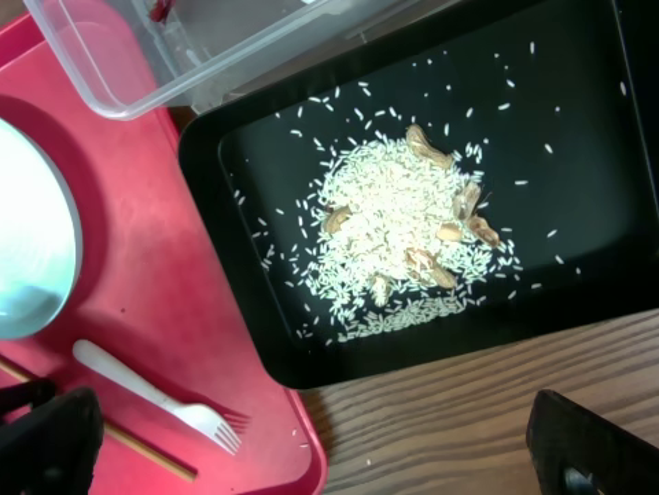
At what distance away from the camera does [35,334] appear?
364mm

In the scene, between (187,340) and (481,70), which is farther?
(187,340)

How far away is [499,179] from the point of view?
0.275 meters

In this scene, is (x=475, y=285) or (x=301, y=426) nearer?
(x=475, y=285)

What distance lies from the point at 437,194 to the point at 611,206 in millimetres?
102

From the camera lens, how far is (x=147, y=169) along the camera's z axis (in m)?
0.311

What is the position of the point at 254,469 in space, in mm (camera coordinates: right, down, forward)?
(-62, 183, 364)

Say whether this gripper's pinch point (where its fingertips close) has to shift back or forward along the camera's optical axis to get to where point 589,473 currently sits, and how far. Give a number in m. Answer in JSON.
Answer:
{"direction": "back", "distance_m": 0.018}

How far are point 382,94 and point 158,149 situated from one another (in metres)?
0.157

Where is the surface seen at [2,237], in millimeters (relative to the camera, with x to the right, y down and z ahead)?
(-260, -8, 342)

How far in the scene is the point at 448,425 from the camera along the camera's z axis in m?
0.327

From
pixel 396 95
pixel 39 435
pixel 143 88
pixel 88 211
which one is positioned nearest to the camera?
pixel 39 435

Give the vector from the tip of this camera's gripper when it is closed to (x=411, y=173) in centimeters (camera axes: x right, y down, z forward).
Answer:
(5.4, -8.1, 18.6)

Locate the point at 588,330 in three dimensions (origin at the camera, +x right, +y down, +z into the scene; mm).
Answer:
(168, 54, 293)

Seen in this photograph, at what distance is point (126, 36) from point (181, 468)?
13.23 inches

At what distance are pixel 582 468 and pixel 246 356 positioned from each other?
28.4cm

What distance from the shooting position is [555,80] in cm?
25.7

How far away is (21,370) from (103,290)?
0.403ft

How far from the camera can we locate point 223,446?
35.8cm

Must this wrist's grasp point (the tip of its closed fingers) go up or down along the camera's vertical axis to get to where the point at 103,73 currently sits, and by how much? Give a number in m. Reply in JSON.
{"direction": "up", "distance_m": 0.120}

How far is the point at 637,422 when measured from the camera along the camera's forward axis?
0.304m

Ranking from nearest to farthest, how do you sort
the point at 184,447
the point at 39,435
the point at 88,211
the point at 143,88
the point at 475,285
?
the point at 39,435 → the point at 143,88 → the point at 475,285 → the point at 88,211 → the point at 184,447

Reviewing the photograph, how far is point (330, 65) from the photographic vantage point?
248 millimetres

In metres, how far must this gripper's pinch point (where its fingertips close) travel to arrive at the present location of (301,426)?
0.273

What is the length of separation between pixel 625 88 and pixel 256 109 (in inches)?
8.41

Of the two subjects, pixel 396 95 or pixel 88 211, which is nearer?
pixel 396 95

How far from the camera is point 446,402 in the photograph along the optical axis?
322 millimetres
